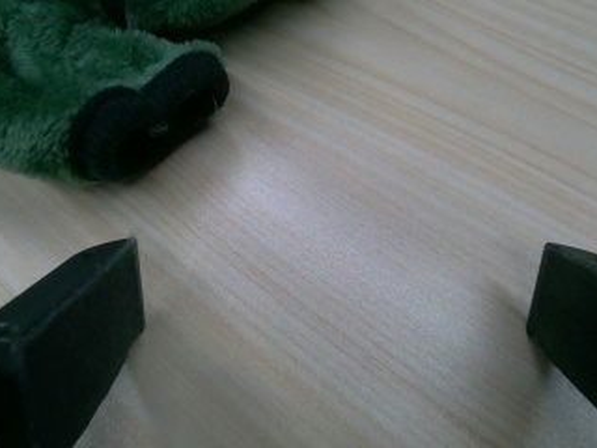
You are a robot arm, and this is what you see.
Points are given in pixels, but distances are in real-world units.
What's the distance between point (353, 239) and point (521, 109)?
7.3 cm
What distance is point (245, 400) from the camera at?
9.1 cm
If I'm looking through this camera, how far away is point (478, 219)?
11.2 cm
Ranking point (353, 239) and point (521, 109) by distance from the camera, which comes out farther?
Point (521, 109)
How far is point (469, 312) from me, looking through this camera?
10.0 cm
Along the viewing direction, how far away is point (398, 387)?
9.2 cm
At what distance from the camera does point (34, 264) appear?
10.5 cm
